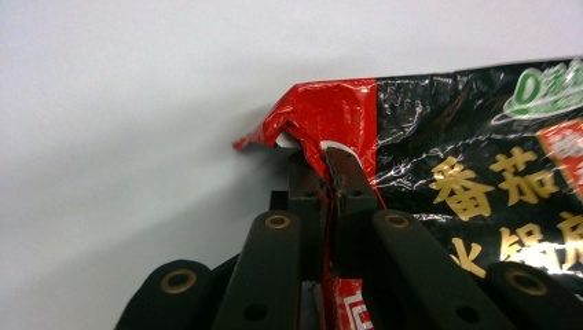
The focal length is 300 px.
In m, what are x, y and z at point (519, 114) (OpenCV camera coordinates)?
(0.079, -0.018, 0.102)

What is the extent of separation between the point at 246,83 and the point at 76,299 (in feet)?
0.316

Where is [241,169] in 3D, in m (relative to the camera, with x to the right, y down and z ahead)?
(-0.019, 0.002, 0.113)

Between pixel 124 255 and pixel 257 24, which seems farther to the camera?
pixel 257 24

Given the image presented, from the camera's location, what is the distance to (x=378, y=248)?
65 millimetres

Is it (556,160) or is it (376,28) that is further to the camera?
(376,28)

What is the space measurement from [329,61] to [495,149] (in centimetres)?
7.6

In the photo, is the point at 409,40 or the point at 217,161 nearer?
the point at 217,161

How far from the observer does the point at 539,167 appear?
10.0 centimetres

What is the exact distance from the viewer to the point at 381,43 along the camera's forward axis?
0.144 metres

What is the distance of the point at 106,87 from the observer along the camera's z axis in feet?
0.386

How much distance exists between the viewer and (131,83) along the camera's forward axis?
12.0 cm

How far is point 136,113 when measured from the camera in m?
0.115

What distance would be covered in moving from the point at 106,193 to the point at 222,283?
0.217ft

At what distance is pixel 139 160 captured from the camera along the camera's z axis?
4.30 inches

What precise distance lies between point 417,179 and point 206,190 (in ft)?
0.238

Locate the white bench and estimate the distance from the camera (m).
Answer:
(138, 103), 0.117 m

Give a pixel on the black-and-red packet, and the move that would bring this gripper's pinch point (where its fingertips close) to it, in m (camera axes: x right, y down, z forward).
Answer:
(475, 171), offset (0.051, -0.006, -0.016)

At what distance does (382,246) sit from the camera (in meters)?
0.063
